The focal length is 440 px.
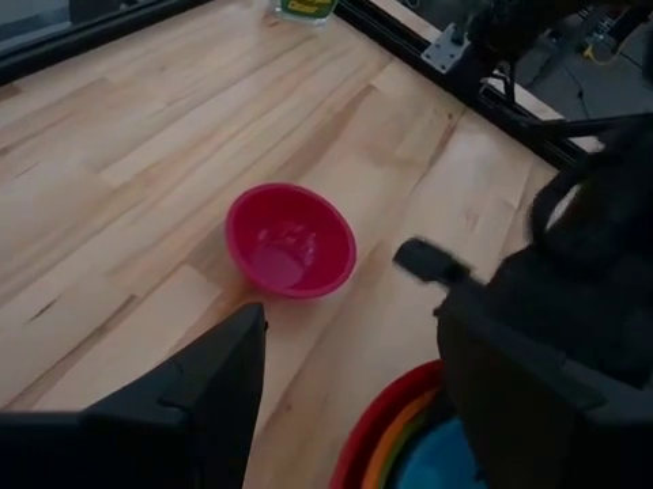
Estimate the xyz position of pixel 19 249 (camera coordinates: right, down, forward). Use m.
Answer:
(-0.238, 0.004, 0.334)

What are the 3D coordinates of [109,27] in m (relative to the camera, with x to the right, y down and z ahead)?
(-0.244, -0.244, 0.489)

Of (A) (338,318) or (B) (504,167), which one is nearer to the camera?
(A) (338,318)

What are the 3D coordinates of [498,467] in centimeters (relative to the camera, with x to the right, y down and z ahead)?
(3.1, 4.0, 7.9)

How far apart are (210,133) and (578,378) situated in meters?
0.46

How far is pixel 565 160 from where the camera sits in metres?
0.71

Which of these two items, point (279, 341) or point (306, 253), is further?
point (306, 253)

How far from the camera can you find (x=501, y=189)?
2.069 feet

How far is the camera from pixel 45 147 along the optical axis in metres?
0.39

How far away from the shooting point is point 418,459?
10.83 inches

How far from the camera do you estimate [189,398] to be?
6.0 cm

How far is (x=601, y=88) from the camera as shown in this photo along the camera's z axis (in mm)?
3363

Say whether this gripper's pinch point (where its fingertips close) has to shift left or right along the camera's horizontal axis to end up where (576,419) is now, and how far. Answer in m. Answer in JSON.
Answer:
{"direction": "right", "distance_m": 0.025}

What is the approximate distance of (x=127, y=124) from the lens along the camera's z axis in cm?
44.0

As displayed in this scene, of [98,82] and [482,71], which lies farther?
[482,71]

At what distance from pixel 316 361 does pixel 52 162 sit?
29.2 cm

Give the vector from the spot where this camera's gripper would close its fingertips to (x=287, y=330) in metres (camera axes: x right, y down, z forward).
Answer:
(-0.042, 0.055, 0.273)

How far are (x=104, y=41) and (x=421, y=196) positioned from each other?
16.15 inches

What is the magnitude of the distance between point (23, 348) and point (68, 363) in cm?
3.1

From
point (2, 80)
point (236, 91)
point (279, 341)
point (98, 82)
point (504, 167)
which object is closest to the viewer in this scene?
point (279, 341)

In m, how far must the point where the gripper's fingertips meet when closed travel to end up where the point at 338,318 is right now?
0.30

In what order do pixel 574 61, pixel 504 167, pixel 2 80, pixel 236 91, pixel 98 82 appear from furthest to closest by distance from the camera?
pixel 574 61
pixel 504 167
pixel 236 91
pixel 98 82
pixel 2 80

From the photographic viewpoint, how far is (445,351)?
10.0 centimetres

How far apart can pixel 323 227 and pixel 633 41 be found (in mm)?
4526

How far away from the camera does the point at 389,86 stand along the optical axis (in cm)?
66.8

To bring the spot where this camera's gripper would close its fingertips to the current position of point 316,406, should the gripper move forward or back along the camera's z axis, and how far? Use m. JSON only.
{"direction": "forward", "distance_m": 0.246}

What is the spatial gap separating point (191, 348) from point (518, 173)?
2.248 feet
